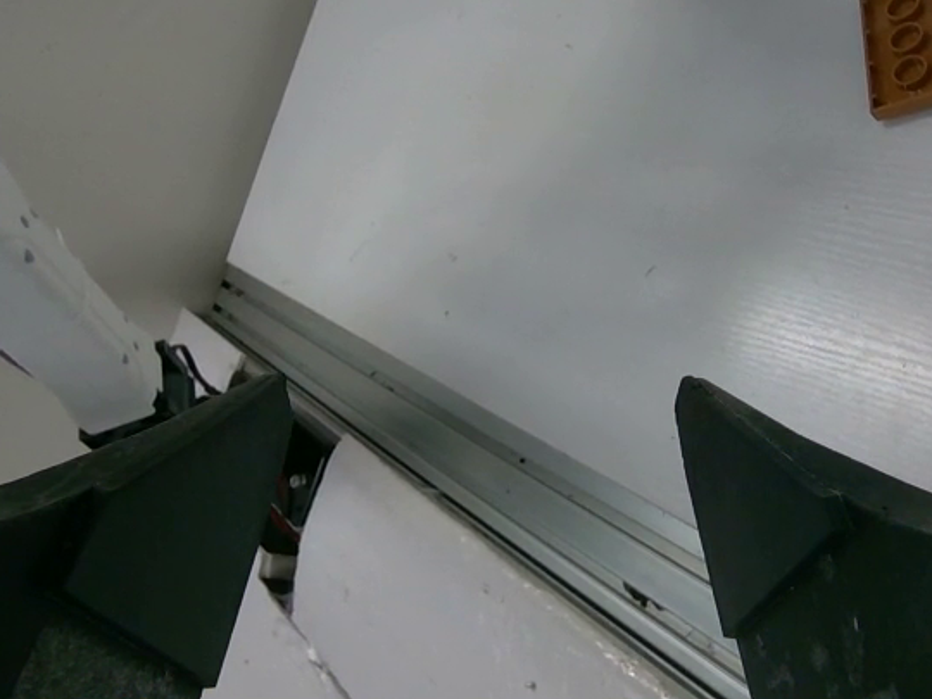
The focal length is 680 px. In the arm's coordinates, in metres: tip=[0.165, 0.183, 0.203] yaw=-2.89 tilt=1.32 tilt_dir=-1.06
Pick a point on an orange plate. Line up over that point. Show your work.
Orange plate: pixel (903, 7)
Going straight down, the gripper lands at: (824, 466)
Offset right in the image ≈ 0.066 m
Offset up in the image ≈ 0.189 m
Image right, in the arm's axes = (cos(yaw), sin(yaw)) = (cos(-2.89), sin(-2.89)) = (-0.969, -0.249)
Image up, in the arm's axes = (-sin(yaw), cos(yaw)) = (0.249, -0.969)
Move = offset right × image right + offset up × image up = 0.066 × (-0.969, -0.249) + 0.189 × (0.249, -0.969) = (-0.017, -0.200) m
Target = tip + move = (0.165, 0.183) + (-0.017, -0.200) = (0.148, -0.017) m
Length of the move = √((-0.017)² + (-0.200)²) = 0.201 m
Already lined up (within 0.02 m)? 0.201 ≥ 0.02, so no
